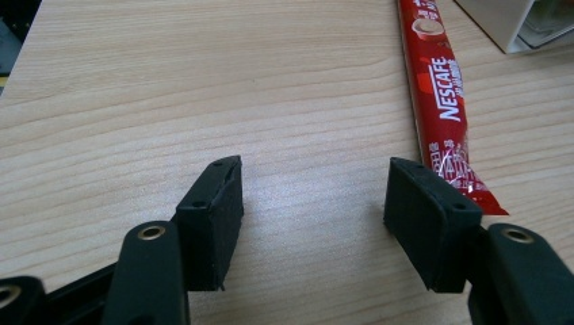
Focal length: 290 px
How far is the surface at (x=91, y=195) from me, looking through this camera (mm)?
109 mm
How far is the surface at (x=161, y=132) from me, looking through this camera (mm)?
125 mm
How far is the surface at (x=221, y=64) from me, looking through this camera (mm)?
147 mm
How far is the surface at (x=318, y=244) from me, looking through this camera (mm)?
101 mm
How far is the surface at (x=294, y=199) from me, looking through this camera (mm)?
110 mm
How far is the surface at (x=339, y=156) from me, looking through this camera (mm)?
120 mm
